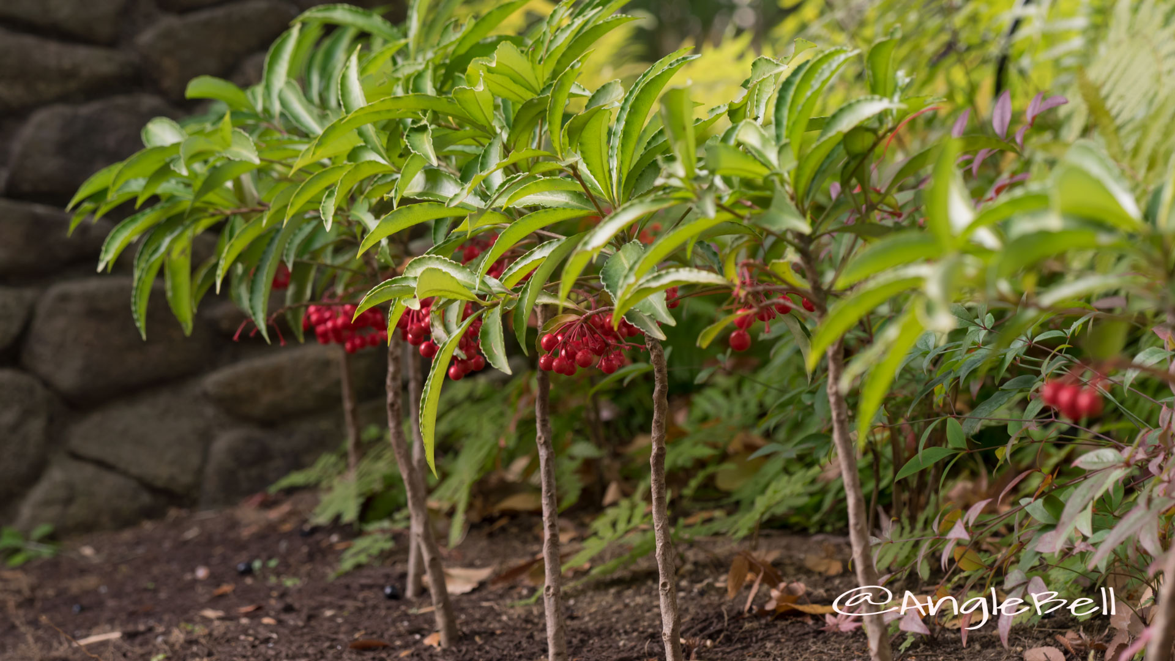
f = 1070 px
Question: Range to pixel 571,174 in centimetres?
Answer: 43.4 cm

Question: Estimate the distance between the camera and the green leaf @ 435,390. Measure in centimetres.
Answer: 43.0 cm

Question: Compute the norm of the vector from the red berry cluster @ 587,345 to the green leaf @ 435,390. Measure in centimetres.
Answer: 6.5 cm

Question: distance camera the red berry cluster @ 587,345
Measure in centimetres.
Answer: 44.4 cm

